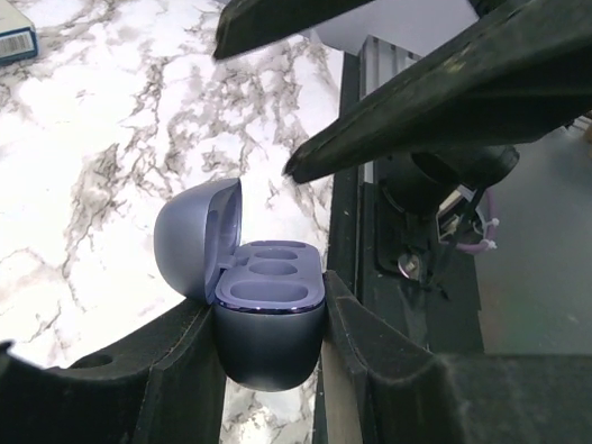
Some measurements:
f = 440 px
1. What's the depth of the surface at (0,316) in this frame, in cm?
Around 27.8 cm
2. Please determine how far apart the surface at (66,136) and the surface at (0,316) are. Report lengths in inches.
Around 6.5 in
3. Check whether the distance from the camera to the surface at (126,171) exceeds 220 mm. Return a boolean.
True
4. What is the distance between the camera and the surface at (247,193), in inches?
Around 16.1 in
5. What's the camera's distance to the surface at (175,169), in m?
Around 0.394 m
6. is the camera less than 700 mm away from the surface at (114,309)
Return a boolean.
True
